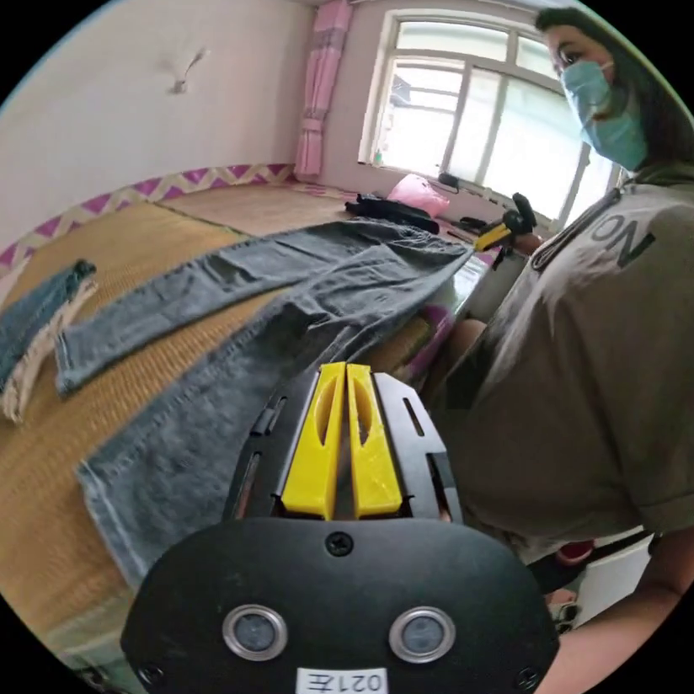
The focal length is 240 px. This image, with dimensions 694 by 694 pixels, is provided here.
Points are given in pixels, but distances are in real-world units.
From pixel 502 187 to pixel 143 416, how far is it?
2859 millimetres

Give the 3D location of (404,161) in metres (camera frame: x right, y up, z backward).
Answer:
(0.619, 2.032, -2.092)

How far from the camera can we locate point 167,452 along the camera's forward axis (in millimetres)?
228

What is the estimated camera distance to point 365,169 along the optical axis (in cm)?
225.2

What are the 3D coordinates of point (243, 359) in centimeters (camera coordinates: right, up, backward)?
(-16.9, -1.8, -36.6)

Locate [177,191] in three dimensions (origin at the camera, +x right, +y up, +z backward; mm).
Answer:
(-1679, 1582, -1706)

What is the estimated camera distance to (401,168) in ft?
6.928

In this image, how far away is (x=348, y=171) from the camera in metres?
2.346

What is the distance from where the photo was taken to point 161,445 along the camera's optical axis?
0.232m

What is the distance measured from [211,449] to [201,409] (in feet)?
0.207

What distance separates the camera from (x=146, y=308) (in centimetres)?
41.6

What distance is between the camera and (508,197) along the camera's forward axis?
5.614 feet

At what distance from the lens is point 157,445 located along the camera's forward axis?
0.230 m

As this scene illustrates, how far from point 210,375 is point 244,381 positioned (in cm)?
6.2

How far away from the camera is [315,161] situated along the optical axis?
2364 millimetres
